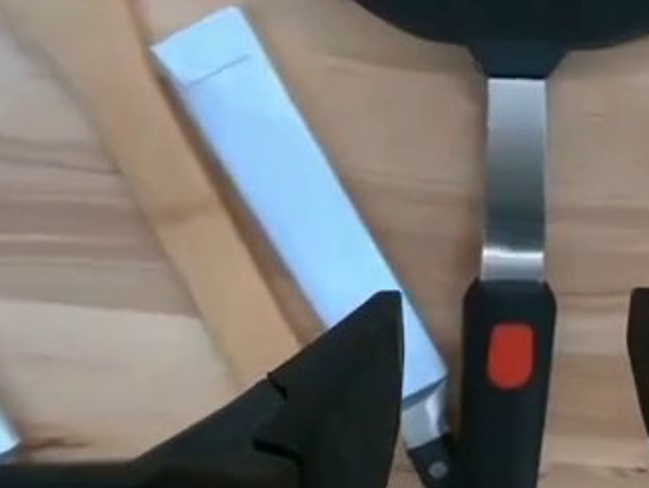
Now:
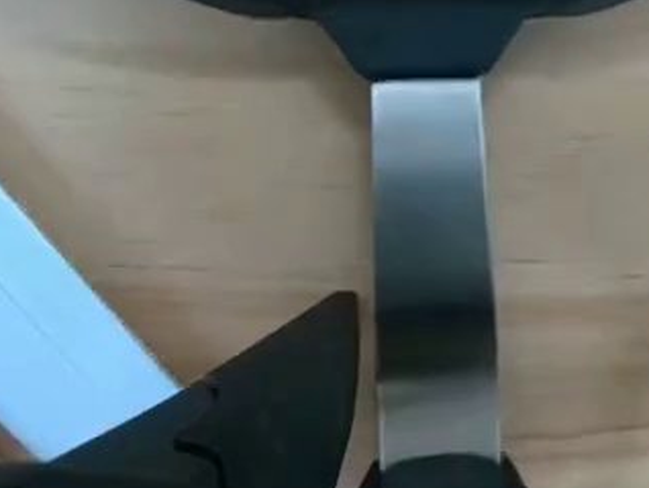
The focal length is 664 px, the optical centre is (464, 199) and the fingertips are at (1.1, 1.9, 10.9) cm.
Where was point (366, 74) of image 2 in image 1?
[486, 74]
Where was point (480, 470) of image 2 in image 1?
[531, 285]
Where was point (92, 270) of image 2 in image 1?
[340, 170]
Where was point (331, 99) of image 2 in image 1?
[467, 85]
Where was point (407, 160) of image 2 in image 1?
[504, 124]
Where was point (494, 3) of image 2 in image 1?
[551, 42]
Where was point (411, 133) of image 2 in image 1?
[507, 108]
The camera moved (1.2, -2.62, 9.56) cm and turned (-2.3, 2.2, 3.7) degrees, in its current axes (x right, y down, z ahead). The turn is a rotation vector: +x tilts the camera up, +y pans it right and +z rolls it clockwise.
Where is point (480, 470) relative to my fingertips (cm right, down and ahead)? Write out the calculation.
Same point in image 1: (531, 285)
Lens distortion: small
Without the rotation = (531, 285) rotated by (2.3, -2.2, -3.7) degrees = (510, 254)
Parallax in y = 254 − 470 = -216 px
Pixels from centre = 254 − 199 = 55 px
Depth = (focal length × move down − pixels from centre × move ahead) / parallax = (664 × (-2.62) − 55 × 9.56) / (-216) = (-1739.68 − 525.8) / (-216) = -2265.48 / (-216) = 10.5 cm
Right of the camera = (x − centre x) × depth / focal length = (480 − 464) × 10.5 / 664 = 0.3 cm
Down from the camera = (y − centre y) × depth / focal length = (470 − 199) × 10.5 / 664 = 4.3 cm
From the fingertips = (right, down, depth) − fingertips = (0.3, 4.3, 10.5) − (1.1, 1.9, 10.9) = (-0.8, 2.4, -0.4) cm
Between the fingers? no
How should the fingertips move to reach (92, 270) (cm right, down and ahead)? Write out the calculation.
Same point in image 1: (340, 170)
Lens distortion: small
Without the rotation = (340, 170) rotated by (2.3, -2.2, -3.7) degrees = (311, 152)
Parallax in x = 311 − 92 = 219 px
Pixels from centre = 311 − 464 = -153 px
Depth = (focal length × move right − pixels from centre × move ahead) / parallax = (664 × 1.2 − (-153) × 9.56) / 219 = (796.8 − (-1462.68)) / 219 = 2259.48 / 219 = 10.3 cm
Right of the camera = (x − centre x) × depth / focal length = (92 − 464) × 10.3 / 664 = -5.8 cm
Down from the camera = (y − centre y) × depth / focal length = (270 − 199) × 10.3 / 664 = 1.1 cm
From the fingertips = (right, down, depth) − fingertips = (-5.8, 1.1, 10.3) − (1.1, 1.9, 10.9) = (-6.9, -0.8, -0.6) cm
Between the fingers? no
